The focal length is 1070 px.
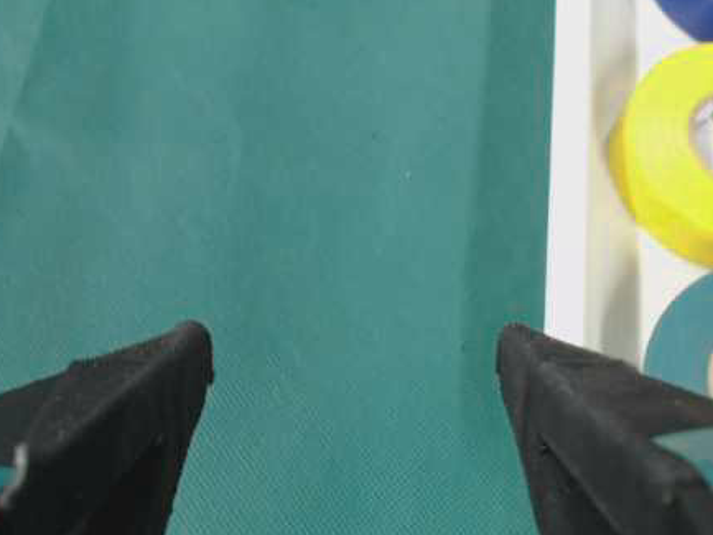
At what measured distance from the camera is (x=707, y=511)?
8.3cm

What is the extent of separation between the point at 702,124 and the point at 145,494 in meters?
0.267

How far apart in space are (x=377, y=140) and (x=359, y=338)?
6.8cm

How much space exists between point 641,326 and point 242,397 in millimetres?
121

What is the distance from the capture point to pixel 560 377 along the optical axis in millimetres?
121

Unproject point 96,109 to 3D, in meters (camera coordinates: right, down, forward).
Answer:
(-0.078, -0.047, 0.325)

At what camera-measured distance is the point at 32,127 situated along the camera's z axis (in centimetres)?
31.8

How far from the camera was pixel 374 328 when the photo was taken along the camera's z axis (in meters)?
0.307

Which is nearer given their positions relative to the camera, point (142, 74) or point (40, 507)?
point (40, 507)

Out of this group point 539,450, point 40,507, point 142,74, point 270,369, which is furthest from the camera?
point 142,74

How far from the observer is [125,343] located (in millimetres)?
293

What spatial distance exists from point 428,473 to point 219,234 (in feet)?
0.300

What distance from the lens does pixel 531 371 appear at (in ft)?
0.441

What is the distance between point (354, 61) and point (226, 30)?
42mm

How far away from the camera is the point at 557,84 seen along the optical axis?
334 mm

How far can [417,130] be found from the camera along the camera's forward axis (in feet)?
1.114

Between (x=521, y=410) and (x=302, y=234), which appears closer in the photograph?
(x=521, y=410)

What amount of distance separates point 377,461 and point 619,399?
18.2cm

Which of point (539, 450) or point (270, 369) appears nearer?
point (539, 450)

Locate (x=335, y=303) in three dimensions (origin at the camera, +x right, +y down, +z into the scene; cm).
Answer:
(-0.6, 1.0, 30.8)

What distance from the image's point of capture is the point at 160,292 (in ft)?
0.989

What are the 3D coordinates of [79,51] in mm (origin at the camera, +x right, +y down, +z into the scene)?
(-84, -66, 333)

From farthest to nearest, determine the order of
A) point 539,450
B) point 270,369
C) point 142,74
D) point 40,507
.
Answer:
1. point 142,74
2. point 270,369
3. point 539,450
4. point 40,507
